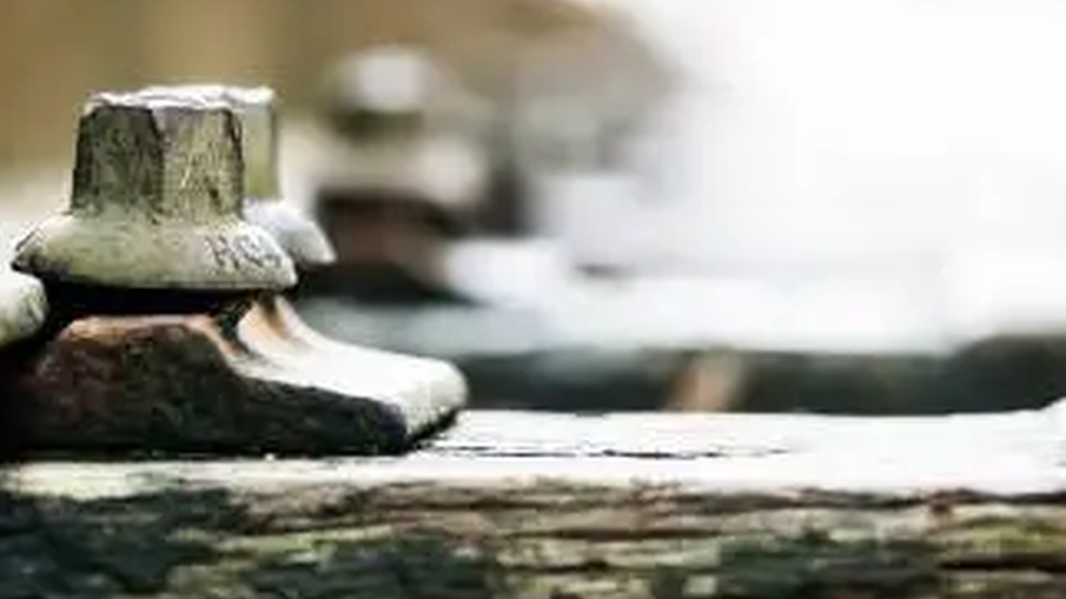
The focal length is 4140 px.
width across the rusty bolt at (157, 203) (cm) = 4.9
